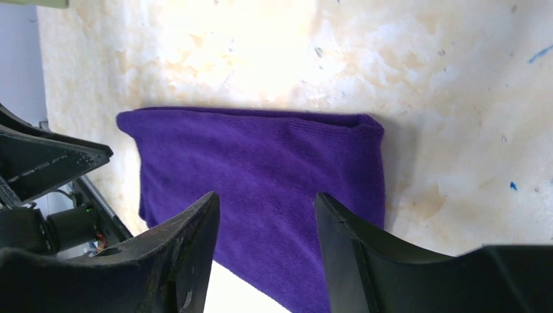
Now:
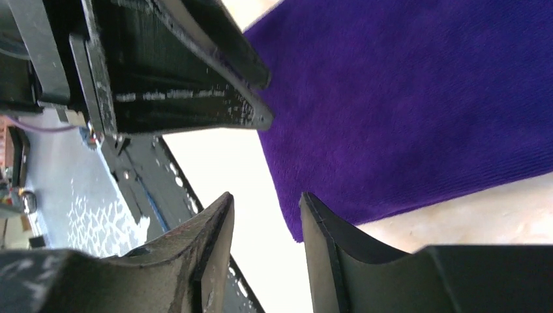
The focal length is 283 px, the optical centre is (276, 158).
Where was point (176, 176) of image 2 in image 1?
hidden
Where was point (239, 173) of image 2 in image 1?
hidden
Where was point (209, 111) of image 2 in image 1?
moved
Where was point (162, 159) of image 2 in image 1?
hidden
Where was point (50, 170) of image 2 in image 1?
hidden
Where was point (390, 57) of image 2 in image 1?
[227, 181]
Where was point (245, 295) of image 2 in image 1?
out of view
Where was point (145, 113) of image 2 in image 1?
moved
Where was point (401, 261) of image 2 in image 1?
on the gripper
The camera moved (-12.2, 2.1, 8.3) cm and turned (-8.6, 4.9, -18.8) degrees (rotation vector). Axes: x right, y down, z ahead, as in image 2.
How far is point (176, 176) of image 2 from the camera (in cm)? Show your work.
Match in image 1: hidden, so can't triangulate
Estimated depth ~ 30.0 cm
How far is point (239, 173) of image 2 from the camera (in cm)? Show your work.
Match in image 1: hidden, so can't triangulate
Estimated depth ~ 24.3 cm
